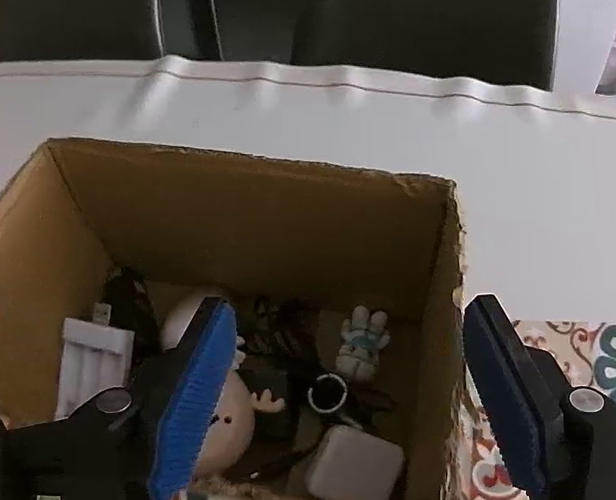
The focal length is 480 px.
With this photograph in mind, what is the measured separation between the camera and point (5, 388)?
231 mm

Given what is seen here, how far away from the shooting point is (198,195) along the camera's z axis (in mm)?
257

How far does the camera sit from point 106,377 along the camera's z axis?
28.5 cm

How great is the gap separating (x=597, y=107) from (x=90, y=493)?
1.893ft

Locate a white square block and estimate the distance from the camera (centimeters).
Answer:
(354, 465), 24.4 centimeters

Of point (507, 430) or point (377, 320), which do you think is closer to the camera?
point (507, 430)

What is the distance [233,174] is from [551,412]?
0.19 meters

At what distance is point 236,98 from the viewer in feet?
1.66

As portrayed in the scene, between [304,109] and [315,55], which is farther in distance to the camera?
[315,55]

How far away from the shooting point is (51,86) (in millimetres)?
556

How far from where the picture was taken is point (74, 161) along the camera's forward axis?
0.26m

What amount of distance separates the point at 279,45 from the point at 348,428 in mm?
1826

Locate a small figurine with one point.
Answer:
(360, 339)

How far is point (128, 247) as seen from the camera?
0.32m

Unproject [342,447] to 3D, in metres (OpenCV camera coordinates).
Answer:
(0.017, 0.108, 0.248)

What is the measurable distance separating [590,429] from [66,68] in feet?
2.28

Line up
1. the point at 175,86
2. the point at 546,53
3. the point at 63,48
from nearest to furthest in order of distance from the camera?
the point at 175,86 < the point at 546,53 < the point at 63,48

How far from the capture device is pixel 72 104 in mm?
526

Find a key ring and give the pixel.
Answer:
(328, 392)

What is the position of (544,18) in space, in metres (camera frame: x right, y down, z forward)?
(0.326, -0.314, 0.556)

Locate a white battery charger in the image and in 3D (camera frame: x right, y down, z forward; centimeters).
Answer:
[94, 363], at (-13.8, 7.6, 28.7)

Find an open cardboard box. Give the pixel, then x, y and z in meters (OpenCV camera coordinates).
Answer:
(216,198), at (-0.049, -0.026, 0.255)
